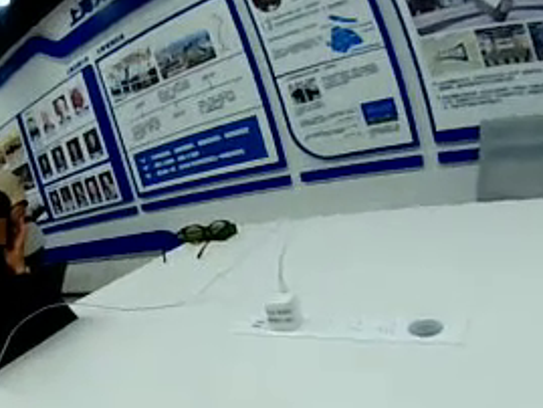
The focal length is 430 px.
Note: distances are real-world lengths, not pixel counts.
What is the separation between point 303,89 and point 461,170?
2.957 feet

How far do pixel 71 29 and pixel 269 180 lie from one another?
1.897 m

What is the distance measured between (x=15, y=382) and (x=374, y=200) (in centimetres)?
200.5

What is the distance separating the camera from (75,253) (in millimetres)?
3562

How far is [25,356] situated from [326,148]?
1931 millimetres

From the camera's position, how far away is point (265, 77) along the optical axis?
230.6cm

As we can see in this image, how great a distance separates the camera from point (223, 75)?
240.8 cm

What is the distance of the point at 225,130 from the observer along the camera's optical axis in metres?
2.516

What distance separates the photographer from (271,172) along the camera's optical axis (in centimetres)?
246.6

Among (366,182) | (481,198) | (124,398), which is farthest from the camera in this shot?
(366,182)

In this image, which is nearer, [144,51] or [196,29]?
[196,29]

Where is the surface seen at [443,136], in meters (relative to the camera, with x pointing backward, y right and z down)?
(-1.970, 0.862, -0.354)

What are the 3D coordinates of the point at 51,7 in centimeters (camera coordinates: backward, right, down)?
(-281.8, -157.9, -166.7)

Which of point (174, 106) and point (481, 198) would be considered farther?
point (174, 106)

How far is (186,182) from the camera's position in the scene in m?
2.758

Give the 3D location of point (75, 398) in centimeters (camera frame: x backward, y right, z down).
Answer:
(-40.4, -21.4, 22.0)

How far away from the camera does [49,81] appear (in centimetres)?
306.0

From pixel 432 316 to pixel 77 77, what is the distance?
3129 millimetres

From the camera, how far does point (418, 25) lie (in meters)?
1.861

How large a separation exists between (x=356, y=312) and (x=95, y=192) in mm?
3077

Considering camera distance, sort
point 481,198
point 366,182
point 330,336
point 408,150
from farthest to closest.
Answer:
point 366,182 > point 408,150 > point 481,198 > point 330,336

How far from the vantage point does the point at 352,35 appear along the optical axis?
2.025 meters

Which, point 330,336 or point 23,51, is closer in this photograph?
point 330,336
